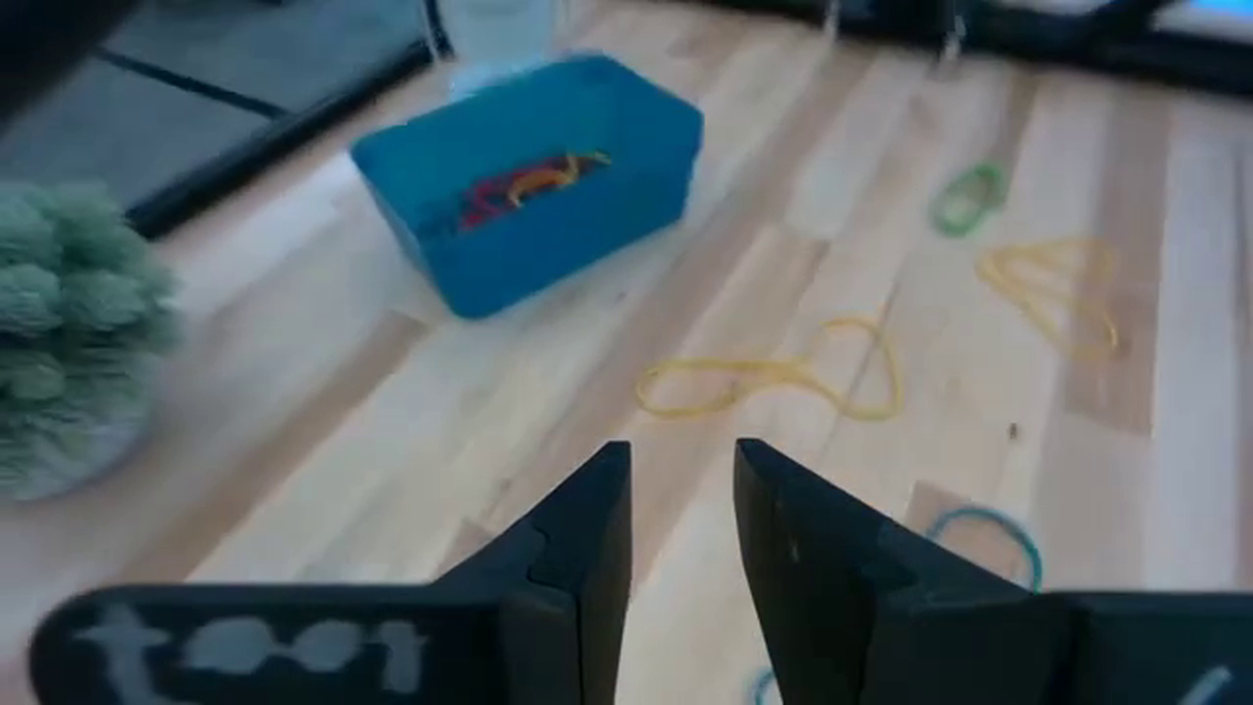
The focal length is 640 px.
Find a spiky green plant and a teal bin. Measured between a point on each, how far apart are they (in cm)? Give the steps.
Spiky green plant: at (89, 322), depth ≈ 24.8 cm
Teal bin: at (576, 108), depth ≈ 44.1 cm
Difference in the image plane ≈ 23.8 cm
Depth difference = 44.1 - 24.8 = 19.3 cm
Straight-line distance = sqrt(difference in the image plane^2 + depth difference^2) = sqrt(23.8^2 + 19.3^2) = 30.6 cm
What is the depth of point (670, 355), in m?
0.345
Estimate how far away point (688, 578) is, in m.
0.268
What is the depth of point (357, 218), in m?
0.435
